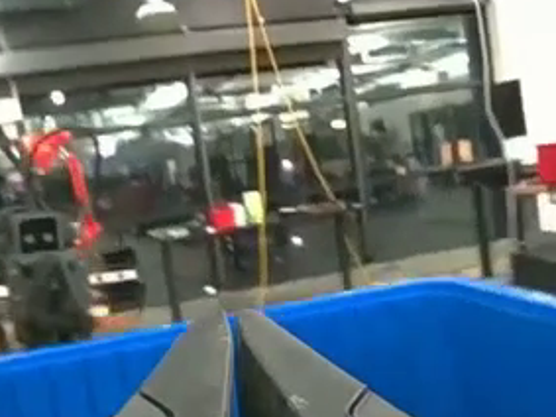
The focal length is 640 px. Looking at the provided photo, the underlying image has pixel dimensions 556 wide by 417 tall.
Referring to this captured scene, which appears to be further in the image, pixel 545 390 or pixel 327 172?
pixel 327 172

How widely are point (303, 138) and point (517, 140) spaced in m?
1.75

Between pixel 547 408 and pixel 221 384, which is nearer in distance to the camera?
pixel 221 384

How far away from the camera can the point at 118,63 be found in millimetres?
5041

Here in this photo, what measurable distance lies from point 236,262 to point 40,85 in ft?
6.90

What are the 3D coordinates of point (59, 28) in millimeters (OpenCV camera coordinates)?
(-1736, -1435, 4928)

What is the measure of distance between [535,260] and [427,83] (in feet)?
7.99

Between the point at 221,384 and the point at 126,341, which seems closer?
the point at 221,384

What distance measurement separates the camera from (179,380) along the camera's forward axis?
7.5 centimetres

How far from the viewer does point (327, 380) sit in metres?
0.08

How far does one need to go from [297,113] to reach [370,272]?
1.42 meters

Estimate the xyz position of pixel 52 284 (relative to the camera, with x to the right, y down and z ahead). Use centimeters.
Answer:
(-20.8, 6.9, 56.5)

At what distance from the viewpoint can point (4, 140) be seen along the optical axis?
4.82 meters

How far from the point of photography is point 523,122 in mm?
4073

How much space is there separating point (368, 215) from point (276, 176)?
849mm

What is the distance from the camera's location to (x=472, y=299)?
565 mm

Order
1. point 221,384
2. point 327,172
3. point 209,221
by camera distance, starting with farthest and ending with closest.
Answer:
point 327,172 → point 209,221 → point 221,384

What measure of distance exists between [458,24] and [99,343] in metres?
5.69

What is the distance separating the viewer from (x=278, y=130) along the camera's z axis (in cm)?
529.0

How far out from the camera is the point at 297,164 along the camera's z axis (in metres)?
5.30

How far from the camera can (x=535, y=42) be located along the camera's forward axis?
5527mm

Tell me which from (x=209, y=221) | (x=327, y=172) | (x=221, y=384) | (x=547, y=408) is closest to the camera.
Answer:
(x=221, y=384)

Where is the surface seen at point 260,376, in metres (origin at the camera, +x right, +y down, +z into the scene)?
(-0.003, 0.023, 0.086)
